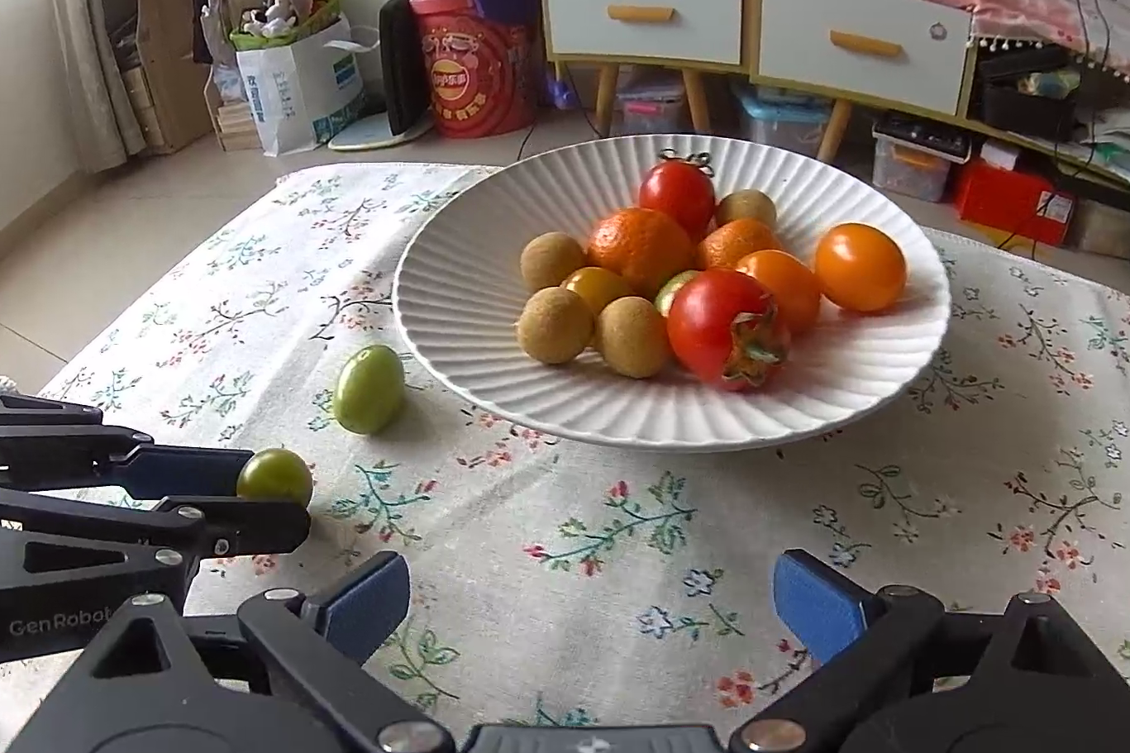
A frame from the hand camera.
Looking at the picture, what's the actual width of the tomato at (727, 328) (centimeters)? 3.8 cm
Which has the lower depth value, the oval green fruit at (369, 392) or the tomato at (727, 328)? the tomato
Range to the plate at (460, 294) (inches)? 9.0 in
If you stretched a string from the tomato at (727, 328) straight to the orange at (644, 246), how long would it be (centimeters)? 6.6 cm
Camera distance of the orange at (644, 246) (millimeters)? 222 mm
